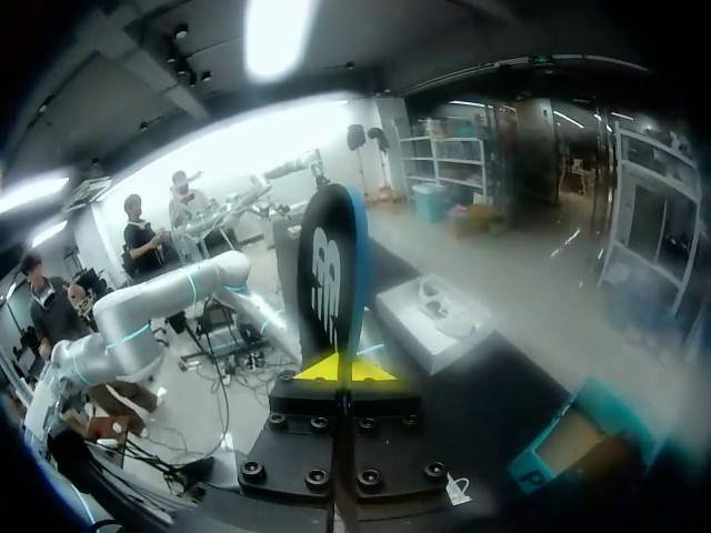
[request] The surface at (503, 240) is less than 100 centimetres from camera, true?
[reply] no
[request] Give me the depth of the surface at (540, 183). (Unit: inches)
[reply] It's about 141.5 inches away.
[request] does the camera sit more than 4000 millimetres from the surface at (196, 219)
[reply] no
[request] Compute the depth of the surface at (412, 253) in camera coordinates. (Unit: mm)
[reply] 3031 millimetres from the camera.
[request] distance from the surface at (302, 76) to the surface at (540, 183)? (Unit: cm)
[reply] 543.5 centimetres
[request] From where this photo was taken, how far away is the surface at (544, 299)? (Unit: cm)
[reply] That's 168.8 centimetres.
